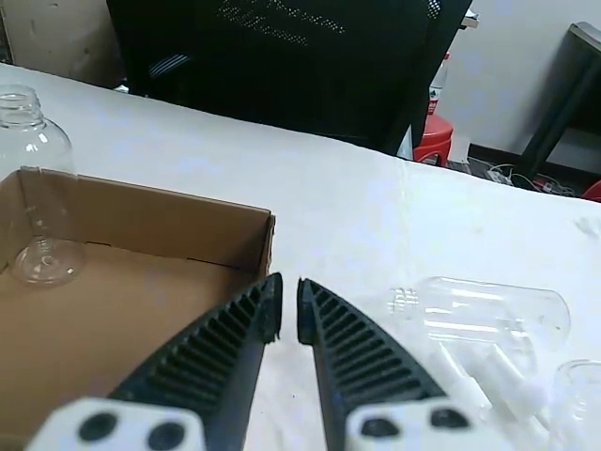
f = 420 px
Operator: From this vantage point, how far off is the spot at (66,146)?
Robot: Roughly 21.3 cm.
Operator: From this vantage point, how far off is the cardboard box seen at (140,210)?
Robot: Roughly 25.8 cm.
Operator: From this vantage point, how far off is the spot at (65,271)?
Robot: Roughly 24.9 cm.
Operator: From this vantage point, how far off is the spot at (569,302)?
Robot: Roughly 33.4 cm.
Operator: From this vantage point, how far off is the spot at (378,212)?
Robot: Roughly 37.4 cm.
